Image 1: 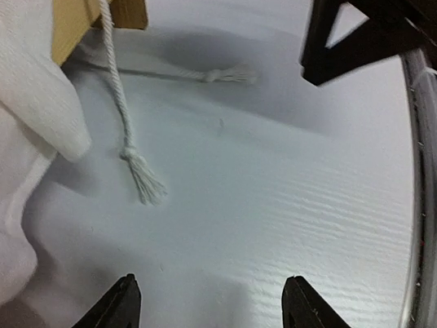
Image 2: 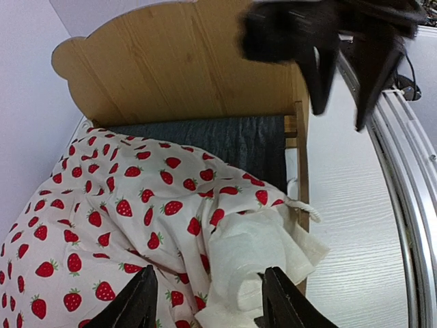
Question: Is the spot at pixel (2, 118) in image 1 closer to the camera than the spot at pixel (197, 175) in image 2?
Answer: yes

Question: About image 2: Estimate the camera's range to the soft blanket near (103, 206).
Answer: 8.9 inches

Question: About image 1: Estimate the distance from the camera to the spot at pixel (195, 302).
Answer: 5.3 inches

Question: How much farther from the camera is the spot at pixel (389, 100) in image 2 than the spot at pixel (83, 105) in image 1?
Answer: 6.5 inches

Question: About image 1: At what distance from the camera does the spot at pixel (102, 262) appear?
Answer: 5.6 inches

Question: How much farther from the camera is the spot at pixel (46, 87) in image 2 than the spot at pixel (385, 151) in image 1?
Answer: 13.3 inches

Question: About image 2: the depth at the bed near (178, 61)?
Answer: 10.7 inches

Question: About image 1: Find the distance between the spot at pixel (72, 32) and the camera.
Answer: 5.1 inches

